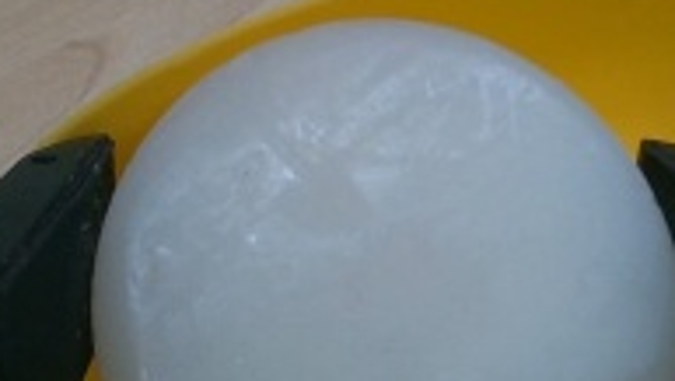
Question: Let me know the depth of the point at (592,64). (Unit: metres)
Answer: That's 0.098 m.

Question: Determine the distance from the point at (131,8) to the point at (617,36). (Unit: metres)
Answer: Looks like 0.101 m.

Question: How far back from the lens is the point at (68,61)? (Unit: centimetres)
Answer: Maybe 15.6 cm.

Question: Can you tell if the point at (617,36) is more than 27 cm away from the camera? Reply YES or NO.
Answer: NO

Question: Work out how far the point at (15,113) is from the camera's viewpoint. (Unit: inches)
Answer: 6.0 in, roughly.

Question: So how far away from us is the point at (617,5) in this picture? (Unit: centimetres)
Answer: 10.7 cm, roughly.

